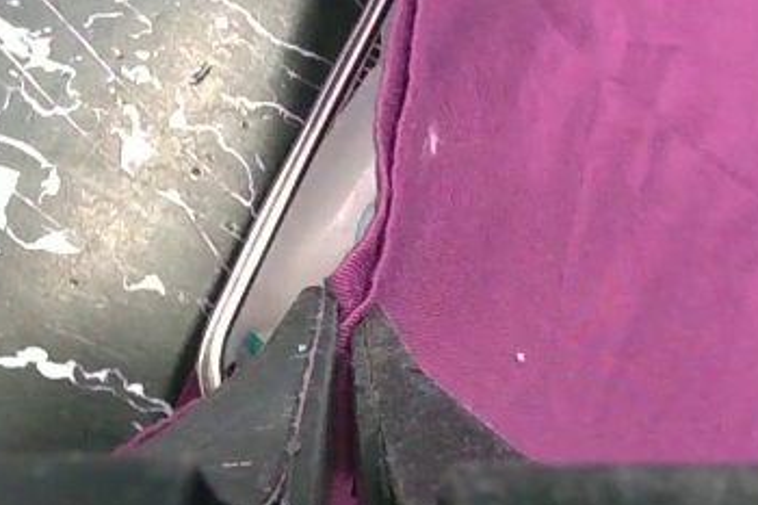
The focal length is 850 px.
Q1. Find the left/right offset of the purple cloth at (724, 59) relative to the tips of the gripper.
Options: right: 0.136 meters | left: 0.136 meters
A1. right: 0.136 meters

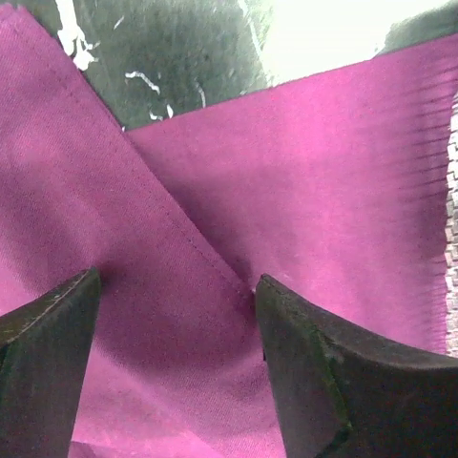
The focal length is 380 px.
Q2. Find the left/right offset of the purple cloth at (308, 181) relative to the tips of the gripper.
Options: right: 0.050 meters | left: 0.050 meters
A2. right: 0.050 meters

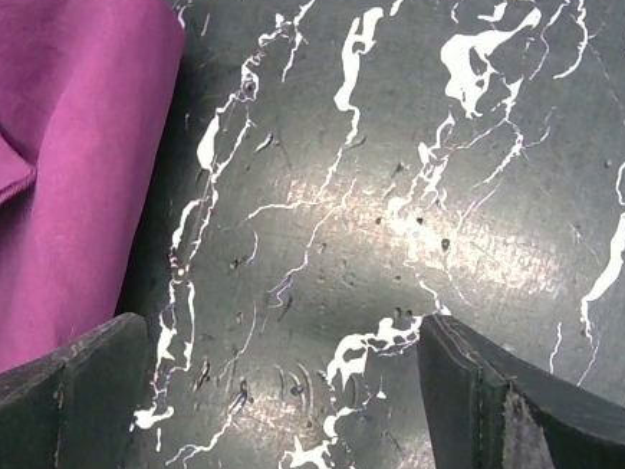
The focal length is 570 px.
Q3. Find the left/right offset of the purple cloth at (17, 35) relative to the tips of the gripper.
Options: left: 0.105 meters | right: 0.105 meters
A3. left: 0.105 meters

